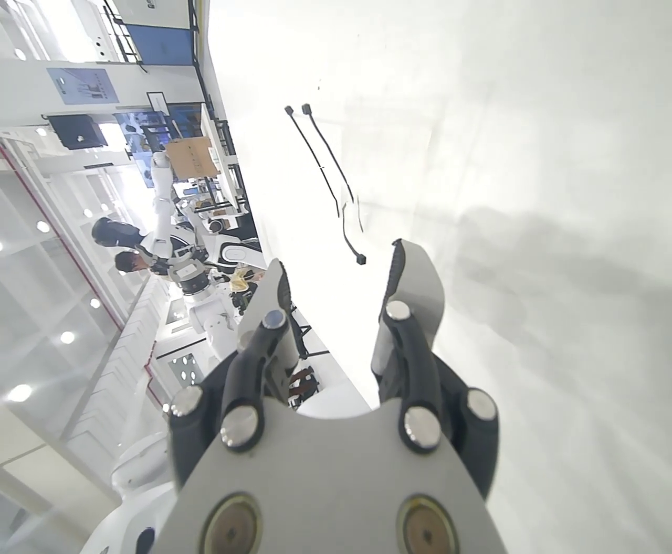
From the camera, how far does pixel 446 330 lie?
139 mm

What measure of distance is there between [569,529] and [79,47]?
5.987m

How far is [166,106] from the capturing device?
12.296 feet

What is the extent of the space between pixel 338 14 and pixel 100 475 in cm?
505.1

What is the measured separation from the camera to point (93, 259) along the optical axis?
3.895 metres

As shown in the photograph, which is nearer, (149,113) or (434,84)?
(434,84)

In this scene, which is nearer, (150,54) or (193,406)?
(193,406)

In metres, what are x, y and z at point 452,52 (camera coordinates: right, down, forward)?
(0.040, -0.081, 0.091)

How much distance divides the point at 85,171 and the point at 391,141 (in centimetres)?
594.1

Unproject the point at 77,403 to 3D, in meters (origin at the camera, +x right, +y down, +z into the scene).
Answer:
(-3.706, 1.948, 3.140)

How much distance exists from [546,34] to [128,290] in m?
6.192

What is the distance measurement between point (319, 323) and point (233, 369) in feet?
1.163

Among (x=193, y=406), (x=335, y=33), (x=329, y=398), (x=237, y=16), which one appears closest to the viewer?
(x=193, y=406)

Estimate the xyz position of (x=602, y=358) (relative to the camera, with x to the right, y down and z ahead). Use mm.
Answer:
(82, 32, 76)

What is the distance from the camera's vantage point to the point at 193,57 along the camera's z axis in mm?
3594

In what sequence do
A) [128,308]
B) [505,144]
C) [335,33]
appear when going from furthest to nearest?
[128,308] → [335,33] → [505,144]

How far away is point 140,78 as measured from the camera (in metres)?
3.588

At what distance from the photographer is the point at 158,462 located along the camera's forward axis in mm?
516

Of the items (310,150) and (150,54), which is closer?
(310,150)

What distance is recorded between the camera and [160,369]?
13.769 ft

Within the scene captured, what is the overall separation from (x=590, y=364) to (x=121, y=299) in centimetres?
588.5

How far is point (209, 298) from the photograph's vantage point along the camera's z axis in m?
0.614

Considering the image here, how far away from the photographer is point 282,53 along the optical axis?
0.706 feet
